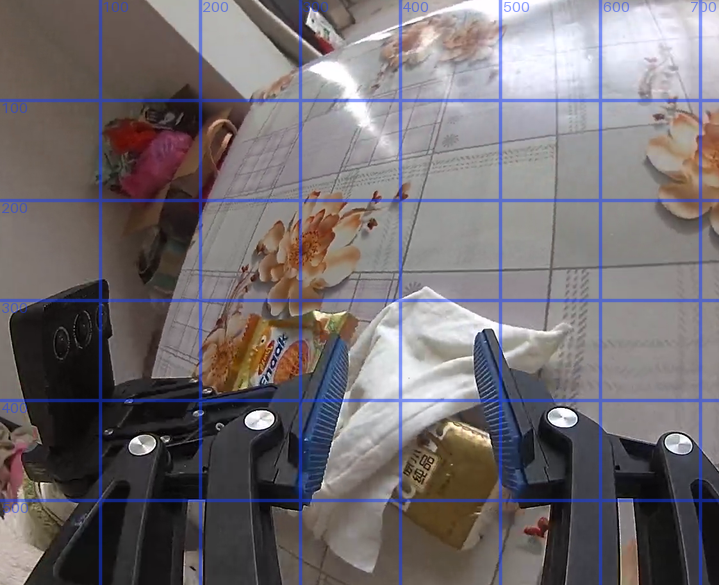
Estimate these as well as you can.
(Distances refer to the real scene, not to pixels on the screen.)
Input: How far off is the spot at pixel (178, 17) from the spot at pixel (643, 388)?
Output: About 134 cm.
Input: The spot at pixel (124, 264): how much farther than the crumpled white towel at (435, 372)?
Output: About 116 cm.
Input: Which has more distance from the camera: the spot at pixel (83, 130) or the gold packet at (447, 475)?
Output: The spot at pixel (83, 130).
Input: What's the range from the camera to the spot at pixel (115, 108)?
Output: About 121 cm.
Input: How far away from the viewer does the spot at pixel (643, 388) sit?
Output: About 14 cm.
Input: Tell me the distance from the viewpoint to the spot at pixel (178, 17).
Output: About 90 cm.
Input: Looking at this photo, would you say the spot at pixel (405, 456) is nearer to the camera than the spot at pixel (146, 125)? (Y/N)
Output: Y.
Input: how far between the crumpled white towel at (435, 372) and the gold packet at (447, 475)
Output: About 5 cm.
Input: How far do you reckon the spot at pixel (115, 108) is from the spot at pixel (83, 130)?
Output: About 16 cm.
